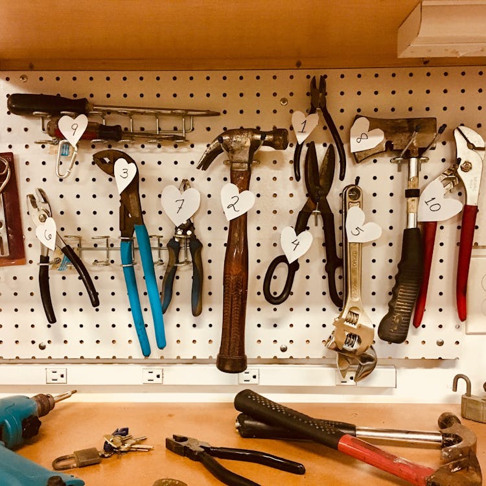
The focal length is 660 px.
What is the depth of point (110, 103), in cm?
95.4
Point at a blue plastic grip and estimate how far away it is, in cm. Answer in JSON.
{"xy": [151, 284], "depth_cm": 93.0}
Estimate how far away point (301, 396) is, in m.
0.985
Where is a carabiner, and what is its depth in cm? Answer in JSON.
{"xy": [70, 161], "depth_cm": 93.8}
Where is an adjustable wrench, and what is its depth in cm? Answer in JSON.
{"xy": [353, 308], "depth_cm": 92.2}
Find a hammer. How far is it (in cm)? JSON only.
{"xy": [238, 237], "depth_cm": 91.0}
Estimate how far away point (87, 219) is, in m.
0.967
